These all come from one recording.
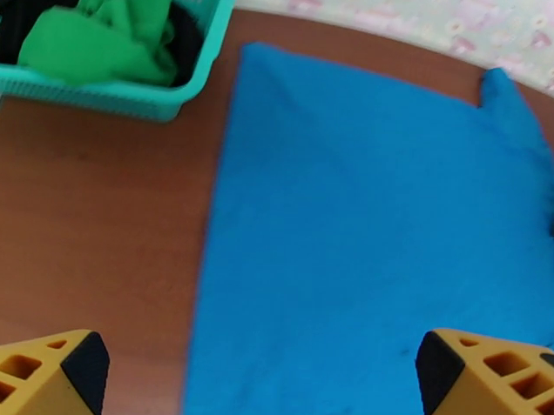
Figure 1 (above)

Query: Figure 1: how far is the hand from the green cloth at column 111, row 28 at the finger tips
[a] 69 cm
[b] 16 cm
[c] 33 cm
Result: c
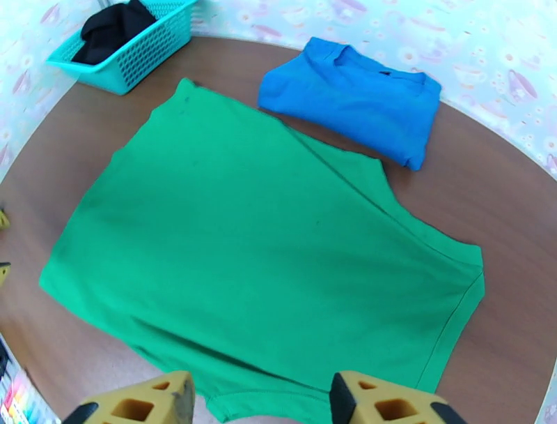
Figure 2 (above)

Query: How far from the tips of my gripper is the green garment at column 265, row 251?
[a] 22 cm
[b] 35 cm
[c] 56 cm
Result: a
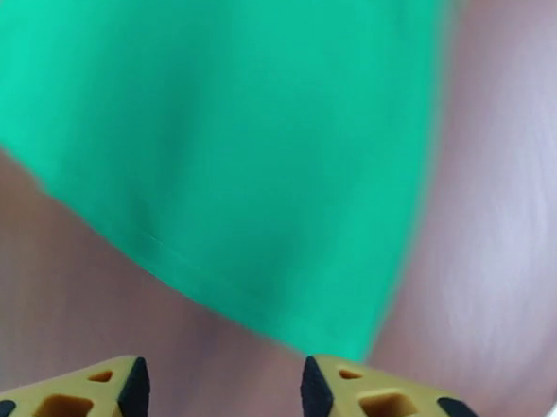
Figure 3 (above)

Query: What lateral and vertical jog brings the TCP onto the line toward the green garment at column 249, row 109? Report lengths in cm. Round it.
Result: 1 cm to the right, 2 cm up
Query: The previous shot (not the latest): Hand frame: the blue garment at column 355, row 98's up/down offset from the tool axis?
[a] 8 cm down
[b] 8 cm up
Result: b
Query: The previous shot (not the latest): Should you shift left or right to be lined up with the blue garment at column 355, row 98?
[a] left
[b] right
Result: b
